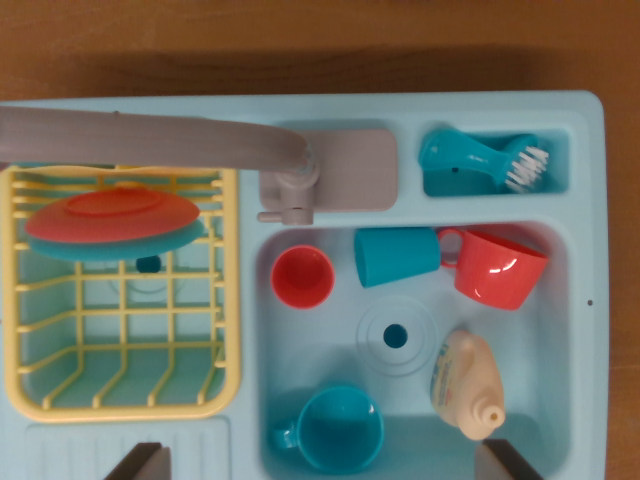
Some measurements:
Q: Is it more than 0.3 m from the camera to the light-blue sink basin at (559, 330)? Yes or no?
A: yes
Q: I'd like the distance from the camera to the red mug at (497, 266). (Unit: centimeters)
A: ~39.7 cm
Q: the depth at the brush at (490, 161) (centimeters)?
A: ~39.0 cm
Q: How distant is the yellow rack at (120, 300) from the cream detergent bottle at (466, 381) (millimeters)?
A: ~241 mm
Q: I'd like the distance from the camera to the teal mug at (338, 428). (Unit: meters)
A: ~0.441 m
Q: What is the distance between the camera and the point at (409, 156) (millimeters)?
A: ~376 mm
